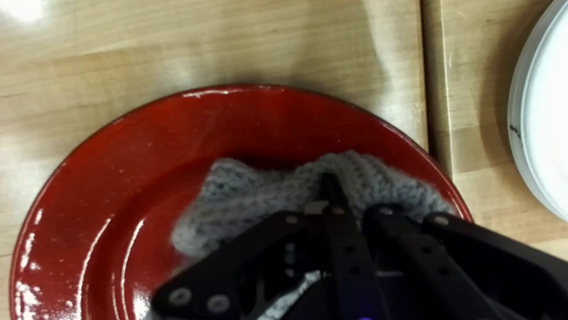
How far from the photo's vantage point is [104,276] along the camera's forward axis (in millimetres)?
181

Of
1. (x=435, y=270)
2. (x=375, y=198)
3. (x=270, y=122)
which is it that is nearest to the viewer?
(x=435, y=270)

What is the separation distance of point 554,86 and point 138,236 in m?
0.231

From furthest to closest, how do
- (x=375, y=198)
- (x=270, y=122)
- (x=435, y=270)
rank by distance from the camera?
1. (x=270, y=122)
2. (x=375, y=198)
3. (x=435, y=270)

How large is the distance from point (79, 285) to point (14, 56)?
0.409 ft

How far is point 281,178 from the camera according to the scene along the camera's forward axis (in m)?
0.164

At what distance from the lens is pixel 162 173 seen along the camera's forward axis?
16.9 cm

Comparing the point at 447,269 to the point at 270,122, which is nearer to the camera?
the point at 447,269

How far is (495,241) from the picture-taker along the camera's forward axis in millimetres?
108

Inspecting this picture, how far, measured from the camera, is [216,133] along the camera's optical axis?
16.3 cm

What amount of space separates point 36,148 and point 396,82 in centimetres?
20.1

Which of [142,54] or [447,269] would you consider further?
[142,54]

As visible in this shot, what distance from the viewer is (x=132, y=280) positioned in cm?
18.7

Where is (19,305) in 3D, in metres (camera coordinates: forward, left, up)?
(0.167, 0.136, -0.075)

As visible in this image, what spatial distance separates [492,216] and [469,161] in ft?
0.126

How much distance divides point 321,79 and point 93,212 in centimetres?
13.7

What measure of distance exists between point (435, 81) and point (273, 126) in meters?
0.095

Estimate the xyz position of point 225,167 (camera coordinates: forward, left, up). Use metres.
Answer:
(0.161, 0.029, -0.004)

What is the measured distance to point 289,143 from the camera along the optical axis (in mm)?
165

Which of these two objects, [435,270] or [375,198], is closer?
[435,270]

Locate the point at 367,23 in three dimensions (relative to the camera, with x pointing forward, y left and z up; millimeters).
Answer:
(170, -43, 71)

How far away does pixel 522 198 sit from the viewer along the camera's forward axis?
0.631 feet

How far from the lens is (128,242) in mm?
181
